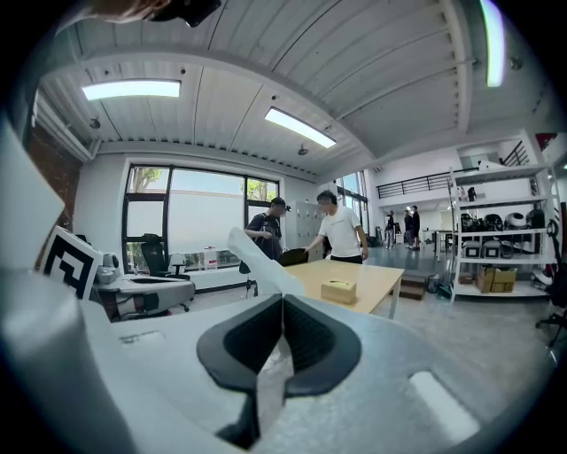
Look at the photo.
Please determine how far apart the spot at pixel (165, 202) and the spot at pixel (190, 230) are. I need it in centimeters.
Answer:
That's roughly 71.7 centimeters.
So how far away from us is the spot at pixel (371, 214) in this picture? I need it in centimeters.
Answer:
Maybe 469.9 centimeters.
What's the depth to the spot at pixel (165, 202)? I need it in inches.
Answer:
78.2 inches, roughly.
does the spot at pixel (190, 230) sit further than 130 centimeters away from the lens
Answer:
yes
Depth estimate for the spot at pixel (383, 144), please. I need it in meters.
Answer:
2.043 meters or so.
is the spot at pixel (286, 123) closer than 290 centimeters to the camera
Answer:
yes
